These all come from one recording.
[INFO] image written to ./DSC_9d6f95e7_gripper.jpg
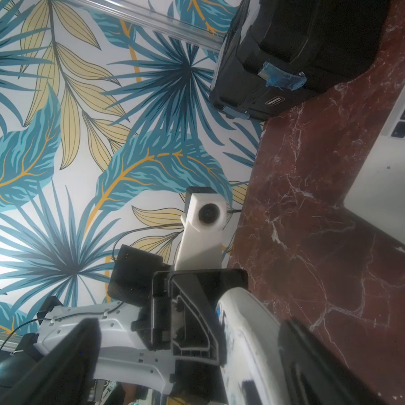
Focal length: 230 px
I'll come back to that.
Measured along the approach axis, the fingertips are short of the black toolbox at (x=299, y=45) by 32 cm.
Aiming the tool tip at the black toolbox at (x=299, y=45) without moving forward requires 16 cm right and 13 cm up.
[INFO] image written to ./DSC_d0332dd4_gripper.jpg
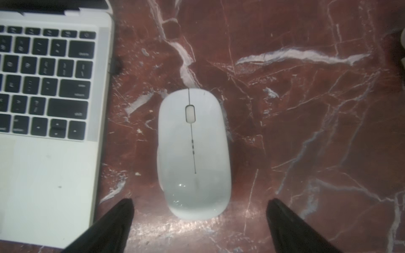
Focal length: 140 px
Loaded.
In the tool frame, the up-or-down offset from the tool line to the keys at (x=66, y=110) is 4 cm up.
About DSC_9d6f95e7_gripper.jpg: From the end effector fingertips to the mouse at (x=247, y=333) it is 4 cm.
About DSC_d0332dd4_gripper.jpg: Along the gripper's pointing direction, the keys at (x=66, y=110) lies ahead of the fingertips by 7 cm.
